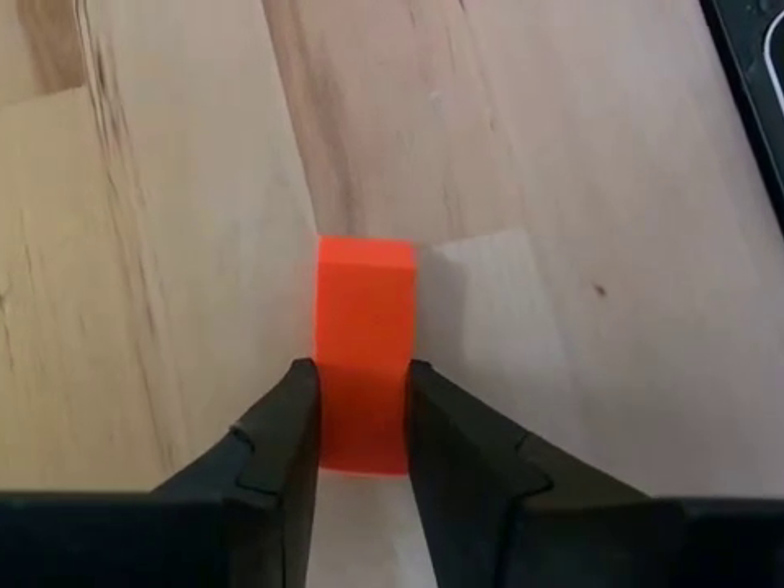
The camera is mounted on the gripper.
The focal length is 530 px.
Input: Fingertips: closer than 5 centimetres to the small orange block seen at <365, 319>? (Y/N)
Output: Y
